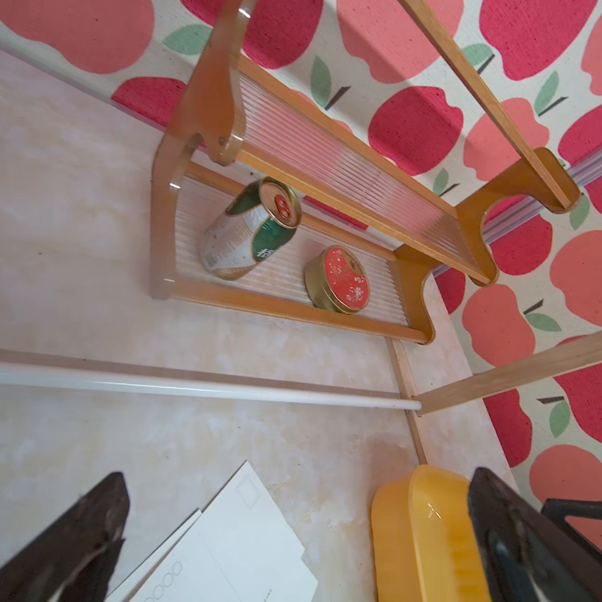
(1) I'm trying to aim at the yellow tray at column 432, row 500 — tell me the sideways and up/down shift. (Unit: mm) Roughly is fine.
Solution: 178 millimeters right and 329 millimeters down, roughly.
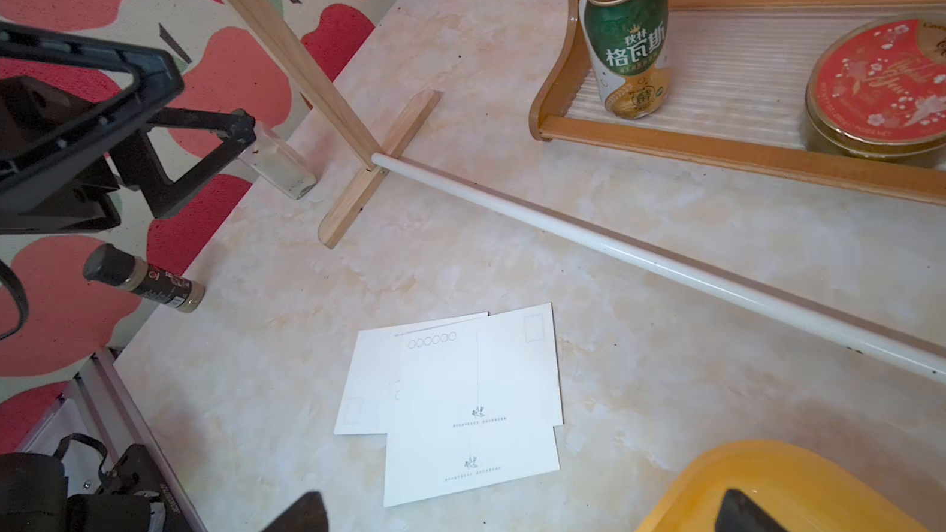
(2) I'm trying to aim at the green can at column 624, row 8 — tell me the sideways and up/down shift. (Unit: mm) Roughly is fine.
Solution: 73 millimeters right and 125 millimeters up, roughly.
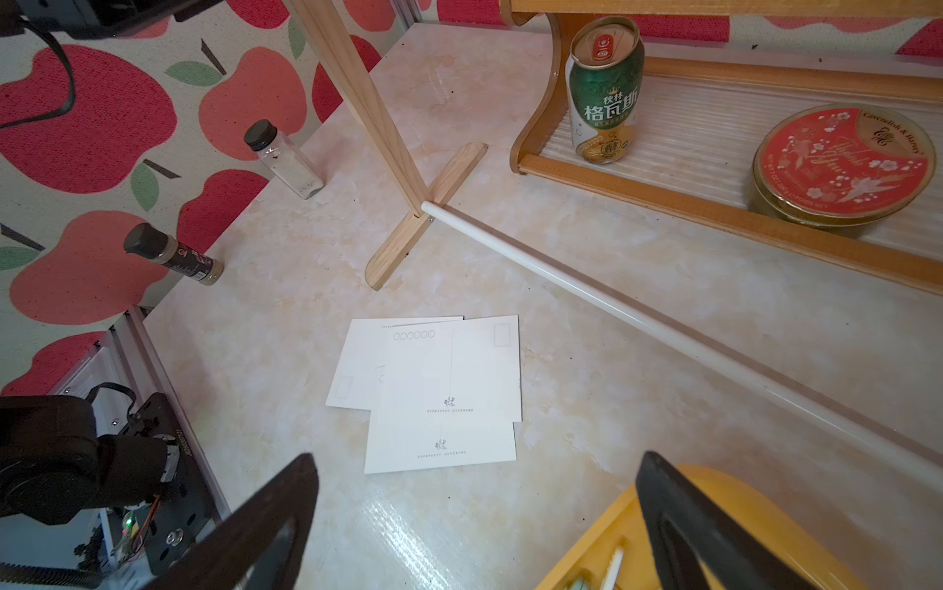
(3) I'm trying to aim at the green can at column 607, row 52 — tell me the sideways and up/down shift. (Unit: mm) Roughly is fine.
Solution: 108 millimeters right and 126 millimeters up, roughly.
